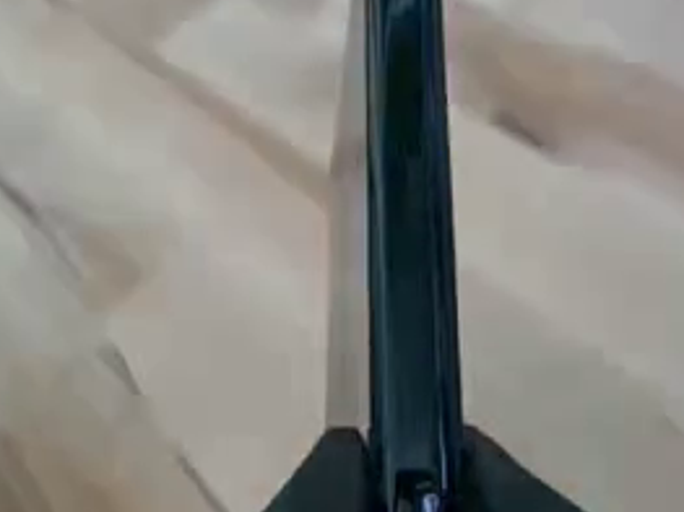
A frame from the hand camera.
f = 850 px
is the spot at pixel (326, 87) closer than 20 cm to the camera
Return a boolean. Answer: false
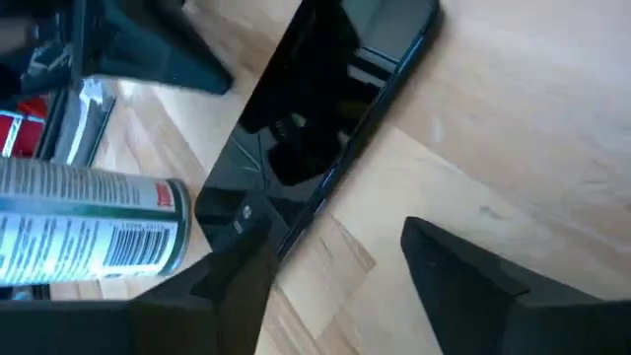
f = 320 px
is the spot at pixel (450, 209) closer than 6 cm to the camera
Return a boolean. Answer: false
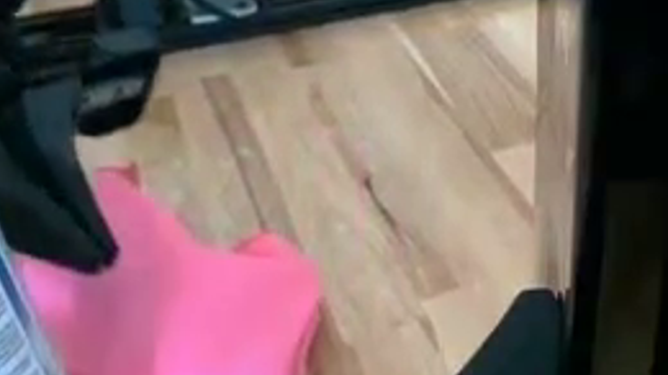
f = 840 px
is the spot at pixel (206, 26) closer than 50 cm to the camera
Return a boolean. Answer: false
